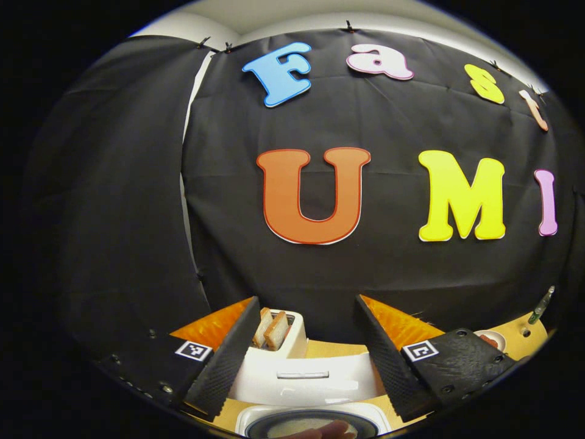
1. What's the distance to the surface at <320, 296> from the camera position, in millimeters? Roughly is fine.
515 mm.
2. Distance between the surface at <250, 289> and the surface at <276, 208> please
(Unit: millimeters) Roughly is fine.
309 mm.
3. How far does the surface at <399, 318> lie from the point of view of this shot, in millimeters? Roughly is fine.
95 mm.
